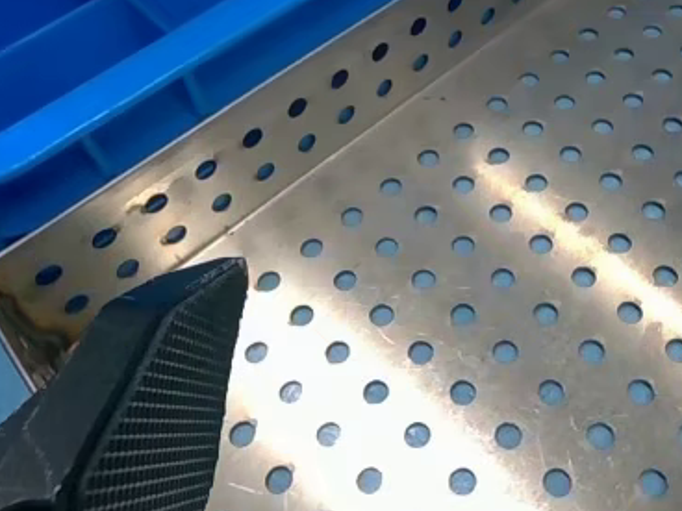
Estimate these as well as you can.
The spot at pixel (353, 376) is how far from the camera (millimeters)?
200 mm.
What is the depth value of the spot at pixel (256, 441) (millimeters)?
194 mm.
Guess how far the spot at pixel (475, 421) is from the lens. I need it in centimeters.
18.9 cm.
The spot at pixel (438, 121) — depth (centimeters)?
24.0 cm.
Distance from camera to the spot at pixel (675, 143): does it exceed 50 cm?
No.
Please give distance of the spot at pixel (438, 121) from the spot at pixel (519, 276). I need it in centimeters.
6.3 cm.
